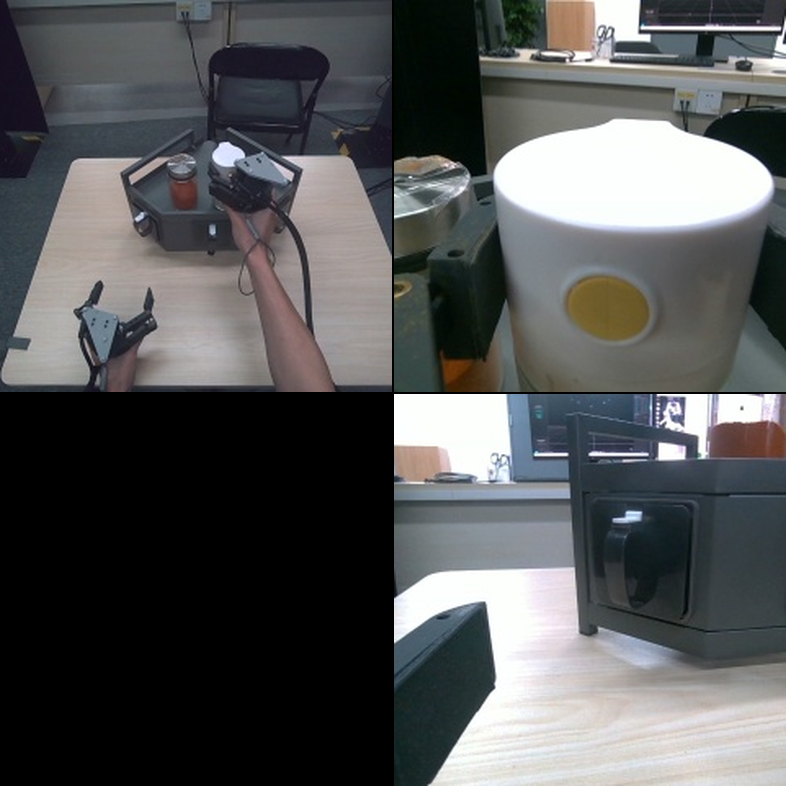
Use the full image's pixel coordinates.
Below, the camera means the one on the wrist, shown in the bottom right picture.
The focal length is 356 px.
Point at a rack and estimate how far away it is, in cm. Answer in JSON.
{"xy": [755, 548], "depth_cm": 20.8}
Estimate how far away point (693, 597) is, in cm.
21.5
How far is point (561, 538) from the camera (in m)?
1.59
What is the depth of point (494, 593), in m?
0.41
